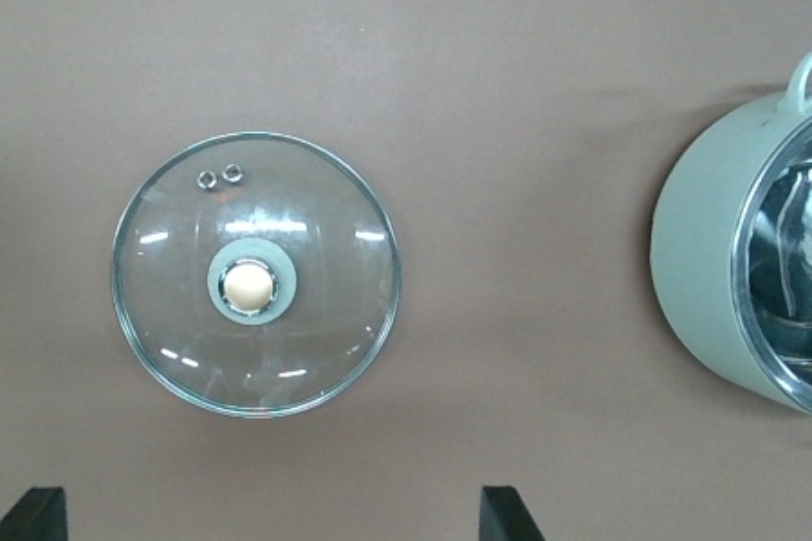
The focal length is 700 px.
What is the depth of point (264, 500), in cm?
60.1
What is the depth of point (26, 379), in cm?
58.9
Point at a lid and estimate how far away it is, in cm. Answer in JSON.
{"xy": [260, 275], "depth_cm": 52.5}
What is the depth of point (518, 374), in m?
0.594
